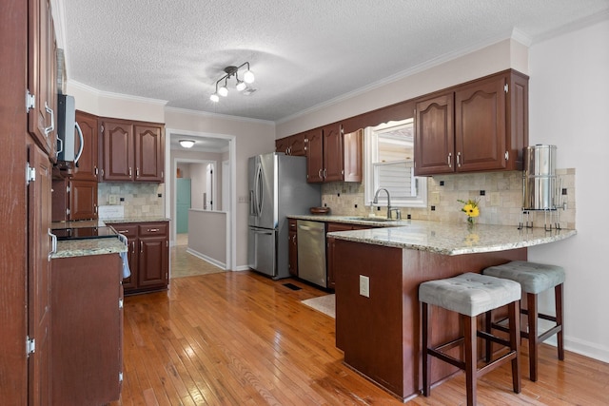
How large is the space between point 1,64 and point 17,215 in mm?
444

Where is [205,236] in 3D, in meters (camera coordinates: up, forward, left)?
(-0.64, 6.66, 1.92)

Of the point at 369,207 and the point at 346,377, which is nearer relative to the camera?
the point at 346,377

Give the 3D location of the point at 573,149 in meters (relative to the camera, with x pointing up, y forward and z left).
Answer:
(0.41, 2.62, -2.04)

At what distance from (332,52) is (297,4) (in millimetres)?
856

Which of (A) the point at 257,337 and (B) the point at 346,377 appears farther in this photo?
(A) the point at 257,337

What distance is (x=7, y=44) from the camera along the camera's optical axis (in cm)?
102

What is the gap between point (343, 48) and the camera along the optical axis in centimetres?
308

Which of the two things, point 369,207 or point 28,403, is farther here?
point 369,207

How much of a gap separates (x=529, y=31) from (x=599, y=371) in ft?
8.32

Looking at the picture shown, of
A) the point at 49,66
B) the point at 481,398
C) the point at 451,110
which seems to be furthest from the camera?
the point at 451,110

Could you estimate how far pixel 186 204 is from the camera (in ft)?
36.2

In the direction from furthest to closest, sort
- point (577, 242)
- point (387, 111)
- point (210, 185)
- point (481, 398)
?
point (210, 185)
point (387, 111)
point (577, 242)
point (481, 398)

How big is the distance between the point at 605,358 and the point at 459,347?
1166 mm

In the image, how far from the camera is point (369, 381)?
85.8 inches

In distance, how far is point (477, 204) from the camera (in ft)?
10.4

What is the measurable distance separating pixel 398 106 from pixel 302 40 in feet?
4.44

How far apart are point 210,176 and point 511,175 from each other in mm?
7650

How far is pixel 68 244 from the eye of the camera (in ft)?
6.50

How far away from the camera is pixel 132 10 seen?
96.0 inches

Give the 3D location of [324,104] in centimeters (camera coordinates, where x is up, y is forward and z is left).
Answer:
(137, 477, -28)

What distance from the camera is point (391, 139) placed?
14.3 feet

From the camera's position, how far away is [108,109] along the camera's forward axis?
432cm
